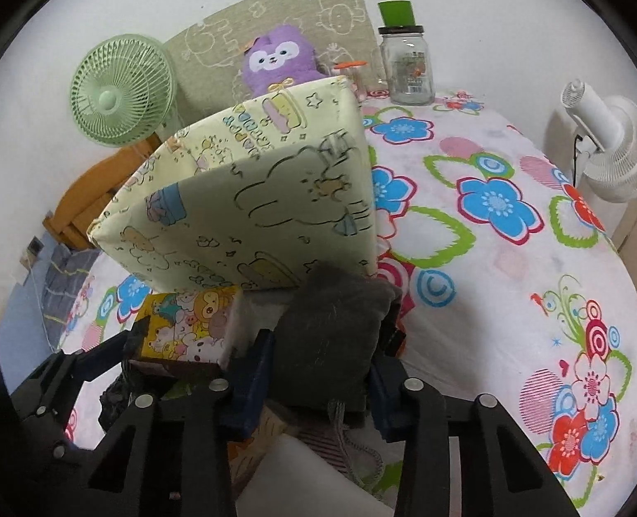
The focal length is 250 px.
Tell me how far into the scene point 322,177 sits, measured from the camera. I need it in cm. Roughly 9.8 centimeters
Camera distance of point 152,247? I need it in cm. Roughly 13.5 centimeters
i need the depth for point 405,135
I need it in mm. Roughly 271 millimeters
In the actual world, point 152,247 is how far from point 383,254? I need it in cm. Roughly 15.3 centimeters
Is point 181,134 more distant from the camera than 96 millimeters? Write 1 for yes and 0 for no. 1
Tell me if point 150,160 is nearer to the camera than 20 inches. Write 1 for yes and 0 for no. 1
